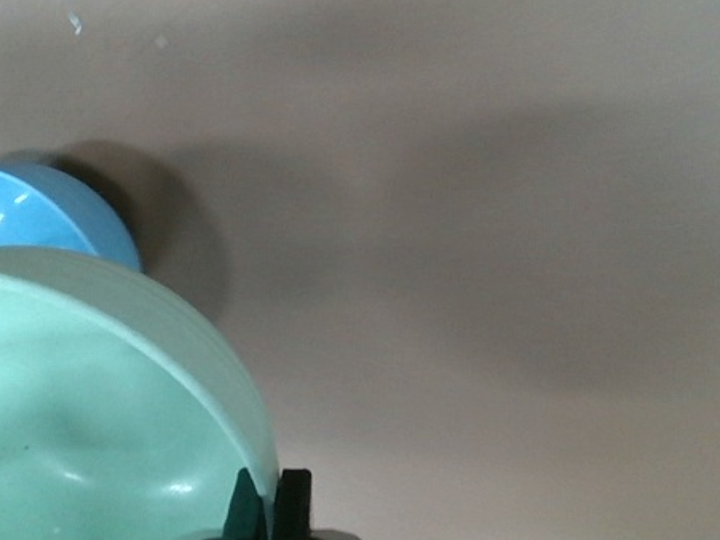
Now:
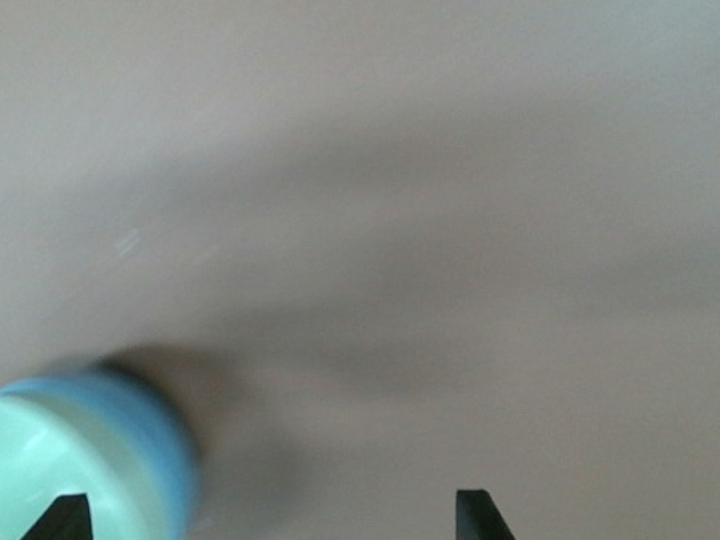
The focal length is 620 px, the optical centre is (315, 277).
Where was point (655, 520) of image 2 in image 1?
[578, 343]
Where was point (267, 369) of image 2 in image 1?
[212, 177]
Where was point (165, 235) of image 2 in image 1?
[108, 24]
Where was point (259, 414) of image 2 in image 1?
[204, 224]
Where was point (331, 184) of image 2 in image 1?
out of view
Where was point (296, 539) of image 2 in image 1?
[237, 351]
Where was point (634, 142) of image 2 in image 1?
out of view
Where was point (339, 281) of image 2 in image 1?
[287, 82]
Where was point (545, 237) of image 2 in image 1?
[503, 39]
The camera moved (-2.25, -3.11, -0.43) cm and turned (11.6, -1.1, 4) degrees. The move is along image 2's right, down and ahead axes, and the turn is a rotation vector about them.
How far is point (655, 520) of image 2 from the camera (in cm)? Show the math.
Same point in image 1: (578, 343)
Lens distortion: small
Without the rotation = (578, 343) rotated by (-11.6, 1.1, -4) degrees = (612, 455)
Shift in y = 455 − 520 = -65 px
Pixels from centre = 455 − 277 = 178 px
Depth = (focal length × move down − pixels from centre × move ahead) / shift = (620 × (-3.11) − 178 × (-0.43)) / (-65) = (-1928.2 − (-76.54)) / (-65) = -1851.66 / (-65) = 28.5 cm
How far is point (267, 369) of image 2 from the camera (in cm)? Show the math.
Same point in image 1: (212, 177)
Lens distortion: small
Without the rotation = (212, 177) rotated by (-11.6, 1.1, -4) degrees = (223, 310)
Shift in y = 310 − 369 = -59 px
Pixels from centre = 310 − 277 = 33 px
Depth = (focal length × move down − pixels from centre × move ahead) / shift = (620 × (-3.11) − 33 × (-0.43)) / (-59) = (-1928.2 − (-14.19)) / (-59) = -1914.01 / (-59) = 32.4 cm
